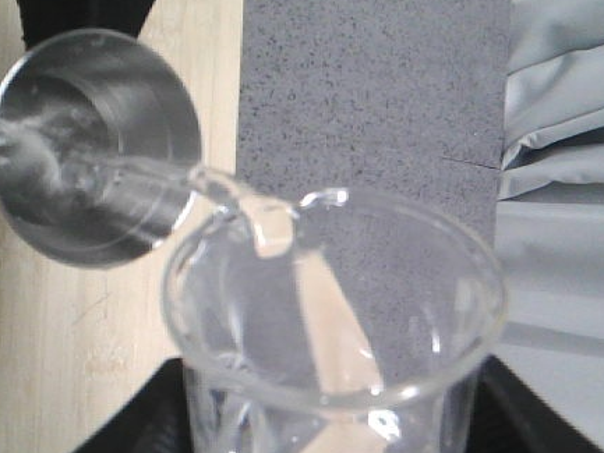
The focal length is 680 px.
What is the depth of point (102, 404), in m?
0.29
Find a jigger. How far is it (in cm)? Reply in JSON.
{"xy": [74, 141], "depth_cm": 14.8}
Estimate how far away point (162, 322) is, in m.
0.31
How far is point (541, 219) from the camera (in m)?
0.57
